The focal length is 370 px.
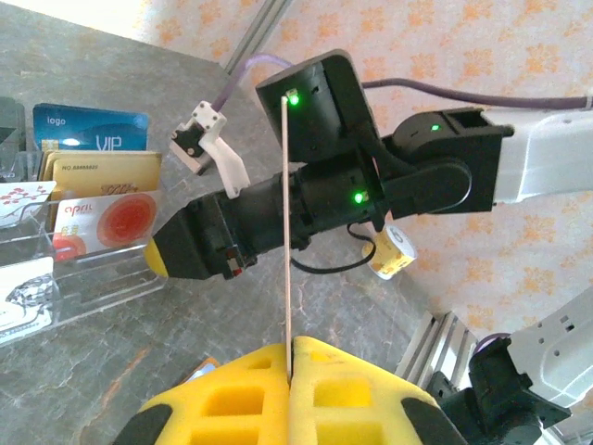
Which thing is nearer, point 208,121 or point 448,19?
point 208,121

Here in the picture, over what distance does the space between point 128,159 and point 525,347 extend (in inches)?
16.45

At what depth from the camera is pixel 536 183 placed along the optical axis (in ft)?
0.80

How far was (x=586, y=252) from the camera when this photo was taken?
59.2 cm

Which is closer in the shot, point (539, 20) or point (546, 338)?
point (546, 338)

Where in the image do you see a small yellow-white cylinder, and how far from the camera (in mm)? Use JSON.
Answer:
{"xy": [391, 251], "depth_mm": 613}

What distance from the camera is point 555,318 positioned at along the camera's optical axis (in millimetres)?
362

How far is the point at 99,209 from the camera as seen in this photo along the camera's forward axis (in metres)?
0.27

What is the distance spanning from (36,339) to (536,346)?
1.440 ft

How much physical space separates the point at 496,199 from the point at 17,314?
33.2 centimetres

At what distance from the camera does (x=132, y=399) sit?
264 mm

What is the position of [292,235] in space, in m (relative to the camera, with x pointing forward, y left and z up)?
(0.276, 0.000, -0.009)

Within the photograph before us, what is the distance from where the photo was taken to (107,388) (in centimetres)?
25.8

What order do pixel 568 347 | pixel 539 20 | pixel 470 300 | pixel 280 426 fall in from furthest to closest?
pixel 470 300 > pixel 539 20 > pixel 568 347 > pixel 280 426

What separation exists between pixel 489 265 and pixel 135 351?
0.63m

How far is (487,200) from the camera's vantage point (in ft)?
0.81

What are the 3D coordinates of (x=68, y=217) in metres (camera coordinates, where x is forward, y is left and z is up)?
(0.257, 0.159, 0.004)

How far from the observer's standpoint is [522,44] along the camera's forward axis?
0.60m
